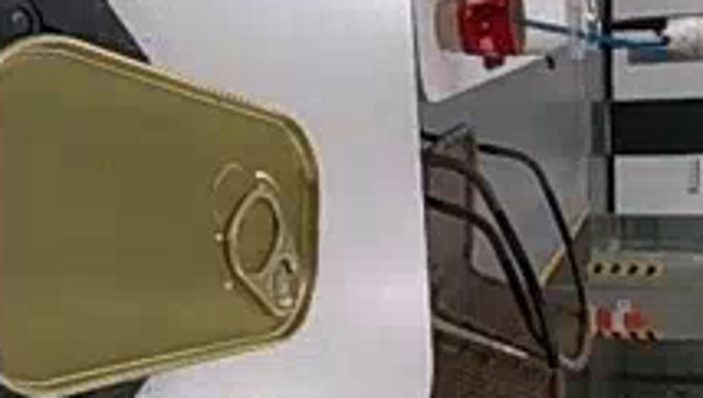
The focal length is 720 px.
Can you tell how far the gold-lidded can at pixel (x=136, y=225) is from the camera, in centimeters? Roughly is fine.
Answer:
14 cm.
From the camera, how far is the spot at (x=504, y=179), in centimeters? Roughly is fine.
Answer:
474 cm.
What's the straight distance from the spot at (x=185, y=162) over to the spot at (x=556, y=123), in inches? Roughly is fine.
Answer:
260 in.
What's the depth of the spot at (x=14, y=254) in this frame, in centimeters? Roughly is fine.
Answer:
11 cm.
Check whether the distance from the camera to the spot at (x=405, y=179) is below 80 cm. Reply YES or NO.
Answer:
YES.
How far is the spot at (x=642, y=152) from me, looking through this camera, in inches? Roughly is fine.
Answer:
353 in.
